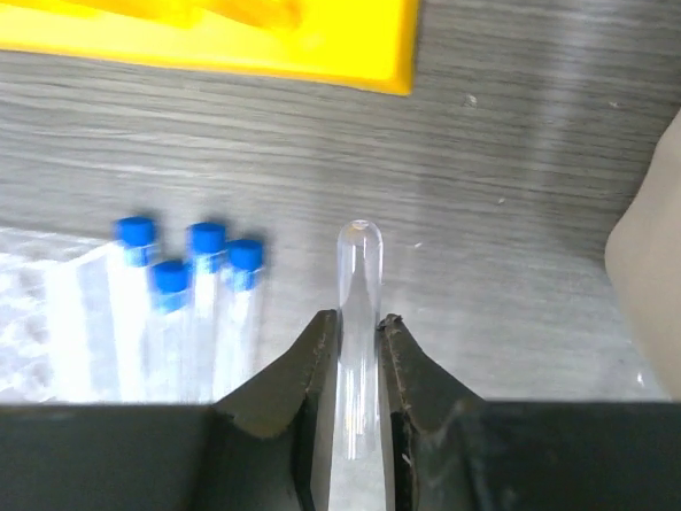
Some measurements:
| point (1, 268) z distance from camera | 21.0 centimeters |
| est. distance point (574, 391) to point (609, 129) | 9.8 centimeters |
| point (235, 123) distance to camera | 17.7 centimeters |
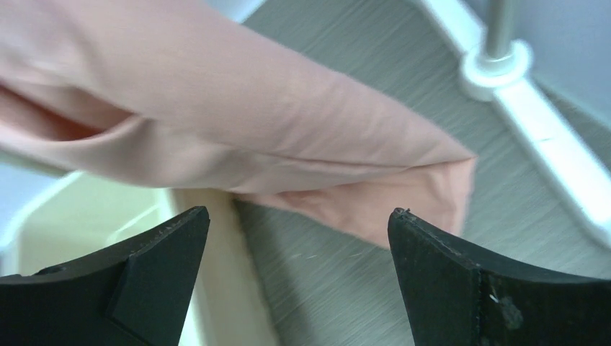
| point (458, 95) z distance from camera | 32.7 centimeters |
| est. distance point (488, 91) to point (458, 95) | 3.2 centimeters |
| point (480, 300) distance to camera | 7.3 centimeters |
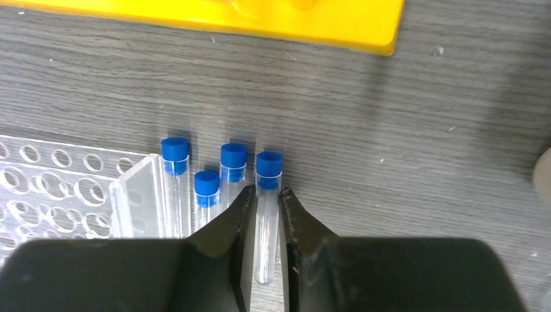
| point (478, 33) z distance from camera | 11.1 centimeters |
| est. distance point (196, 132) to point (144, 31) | 5.1 centimeters |
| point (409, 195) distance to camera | 14.3 centimeters |
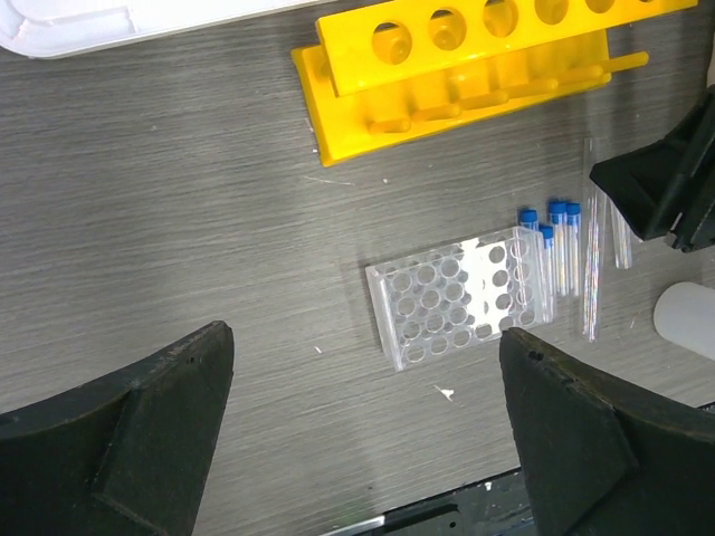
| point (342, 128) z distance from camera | 32.7 centimeters |
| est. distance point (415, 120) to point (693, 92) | 26.0 centimeters |
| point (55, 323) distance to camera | 32.7 centimeters |
